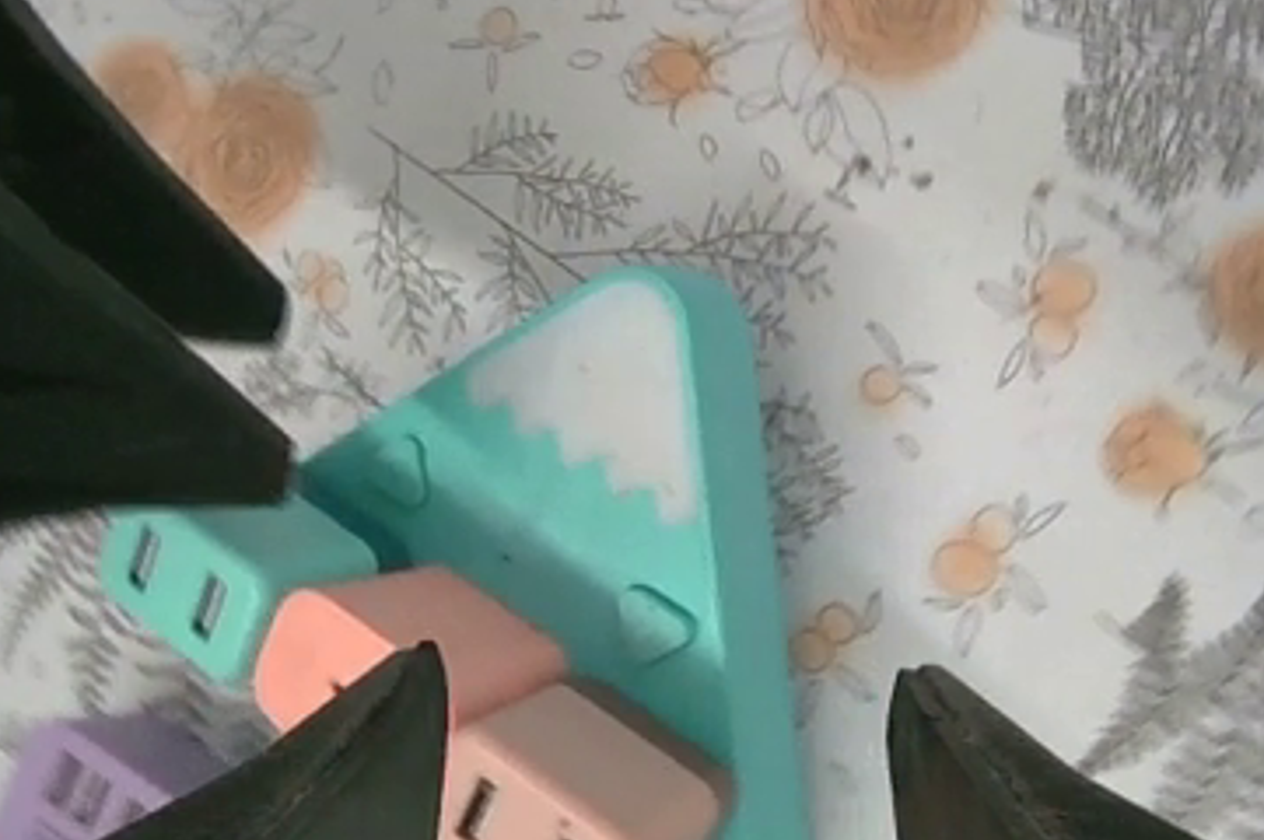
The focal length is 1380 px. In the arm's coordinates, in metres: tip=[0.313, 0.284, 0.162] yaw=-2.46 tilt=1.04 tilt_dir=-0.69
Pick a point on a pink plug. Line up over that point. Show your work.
Pink plug: at (579, 806)
Where the gripper would land: (904, 698)
Error right in the image ≈ -0.040 m
Error up in the image ≈ -0.019 m
Image right, in the arm's axes = (cos(yaw), sin(yaw)) = (cos(-2.46), sin(-2.46)) = (-0.777, -0.630)
Image up, in the arm's axes = (-sin(yaw), cos(yaw)) = (0.630, -0.777)
Move = error right × image right + error up × image up = -0.040 × (-0.777, -0.630) + (-0.019) × (0.630, -0.777) = (0.019, 0.040) m
New position = tip + move = (0.313, 0.284) + (0.019, 0.040) = (0.332, 0.324) m
Length of the move = √(0.019² + 0.040²) = 0.044 m
Lined up before moving (within 0.02 m)? 0.044 ≥ 0.02, so no
